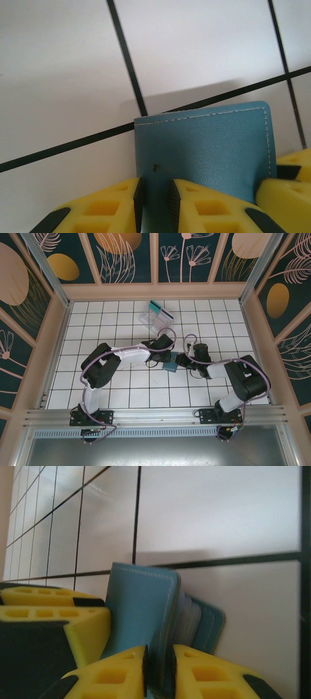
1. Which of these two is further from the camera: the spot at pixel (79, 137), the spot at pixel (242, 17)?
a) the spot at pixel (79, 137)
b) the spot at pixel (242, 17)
b) the spot at pixel (242, 17)
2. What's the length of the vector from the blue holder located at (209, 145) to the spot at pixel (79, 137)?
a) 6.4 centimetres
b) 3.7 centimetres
a) 6.4 centimetres
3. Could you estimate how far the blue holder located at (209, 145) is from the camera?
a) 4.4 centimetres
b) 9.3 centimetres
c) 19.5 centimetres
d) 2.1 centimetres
b) 9.3 centimetres
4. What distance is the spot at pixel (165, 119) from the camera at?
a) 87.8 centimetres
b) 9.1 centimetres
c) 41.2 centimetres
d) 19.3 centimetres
b) 9.1 centimetres
